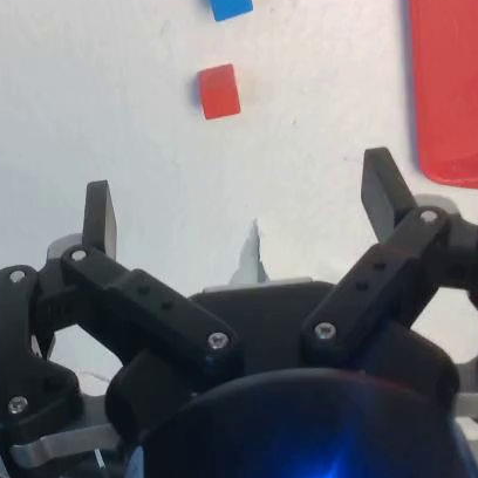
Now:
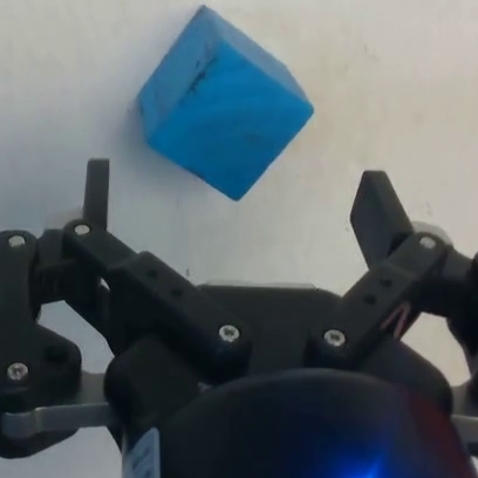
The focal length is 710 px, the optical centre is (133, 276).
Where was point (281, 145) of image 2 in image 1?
out of view
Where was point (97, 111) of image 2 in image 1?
out of view
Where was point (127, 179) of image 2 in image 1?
out of view
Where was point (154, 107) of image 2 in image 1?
out of view
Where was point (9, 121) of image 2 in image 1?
out of view
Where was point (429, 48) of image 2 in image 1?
out of view
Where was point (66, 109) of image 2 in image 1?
out of view
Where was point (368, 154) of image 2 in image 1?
out of view
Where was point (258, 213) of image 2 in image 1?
out of view
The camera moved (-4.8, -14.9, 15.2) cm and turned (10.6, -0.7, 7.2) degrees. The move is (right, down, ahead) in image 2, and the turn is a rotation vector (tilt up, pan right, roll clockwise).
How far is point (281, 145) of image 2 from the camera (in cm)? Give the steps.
In image 1: out of view, so can't triangulate
Depth by eye ~ 28.9 cm
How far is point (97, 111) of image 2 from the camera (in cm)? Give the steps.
In image 1: out of view, so can't triangulate
Depth by eye ~ 33.3 cm
